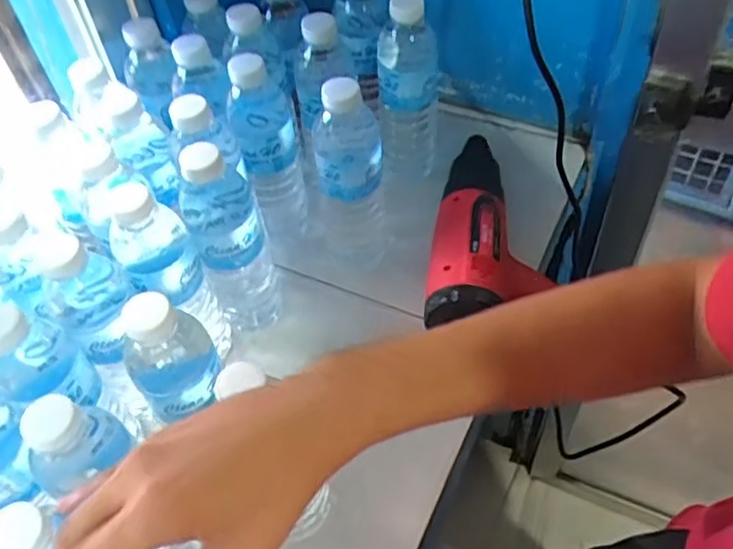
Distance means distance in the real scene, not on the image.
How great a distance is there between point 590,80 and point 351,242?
0.32 meters

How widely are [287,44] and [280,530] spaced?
53.1 cm

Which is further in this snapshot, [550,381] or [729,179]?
[729,179]

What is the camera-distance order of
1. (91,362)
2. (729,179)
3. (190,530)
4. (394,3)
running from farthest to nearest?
(729,179)
(394,3)
(91,362)
(190,530)

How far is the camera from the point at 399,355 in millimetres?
336

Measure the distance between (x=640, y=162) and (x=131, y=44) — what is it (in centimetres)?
52.4

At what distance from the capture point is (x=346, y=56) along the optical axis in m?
0.70

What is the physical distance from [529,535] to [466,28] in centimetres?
98.5

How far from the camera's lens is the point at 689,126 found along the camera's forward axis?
0.64 metres

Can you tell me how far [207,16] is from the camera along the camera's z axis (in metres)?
0.67

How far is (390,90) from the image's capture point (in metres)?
0.68

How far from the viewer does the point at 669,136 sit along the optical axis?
66.7 cm

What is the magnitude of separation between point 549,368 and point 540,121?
20.59 inches

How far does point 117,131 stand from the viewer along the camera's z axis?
576 mm

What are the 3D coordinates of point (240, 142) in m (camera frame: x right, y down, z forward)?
(-0.113, -0.118, 0.613)

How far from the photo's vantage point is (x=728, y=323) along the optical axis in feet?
1.11

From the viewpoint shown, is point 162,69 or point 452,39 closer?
point 162,69

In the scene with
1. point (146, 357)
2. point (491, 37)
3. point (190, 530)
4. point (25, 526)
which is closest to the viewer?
point (190, 530)

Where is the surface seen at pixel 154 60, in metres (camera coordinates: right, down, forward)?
(-0.196, -0.198, 0.633)

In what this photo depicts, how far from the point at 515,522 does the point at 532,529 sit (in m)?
0.04

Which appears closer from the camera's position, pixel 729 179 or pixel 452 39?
pixel 452 39

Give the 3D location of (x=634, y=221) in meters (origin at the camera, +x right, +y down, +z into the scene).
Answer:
(0.335, -0.066, 0.855)

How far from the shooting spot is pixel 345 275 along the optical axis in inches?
27.12
